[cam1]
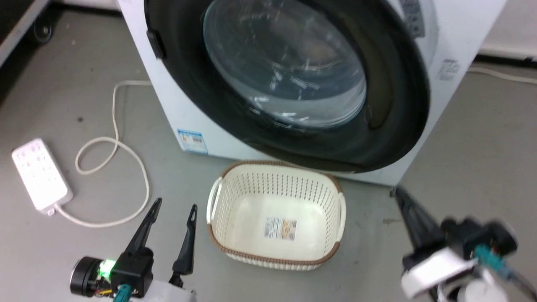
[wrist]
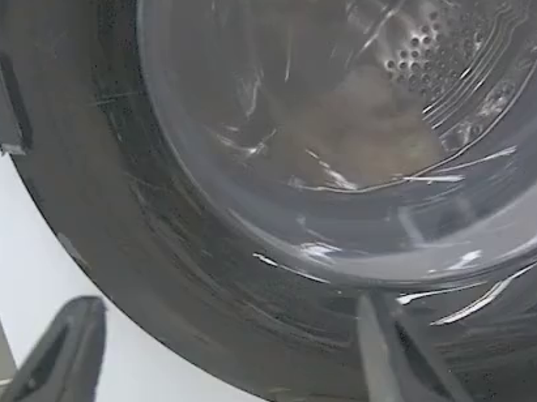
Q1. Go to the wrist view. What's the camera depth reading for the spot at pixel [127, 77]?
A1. 423 mm

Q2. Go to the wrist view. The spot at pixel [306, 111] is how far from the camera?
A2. 466 mm

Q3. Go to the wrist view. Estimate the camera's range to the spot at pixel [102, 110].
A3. 416 mm

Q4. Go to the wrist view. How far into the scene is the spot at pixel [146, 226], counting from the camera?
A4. 438 mm

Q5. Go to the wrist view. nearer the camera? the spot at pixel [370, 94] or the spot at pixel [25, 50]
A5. the spot at pixel [25, 50]

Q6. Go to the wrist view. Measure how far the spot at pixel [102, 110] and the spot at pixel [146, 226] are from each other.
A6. 82 mm

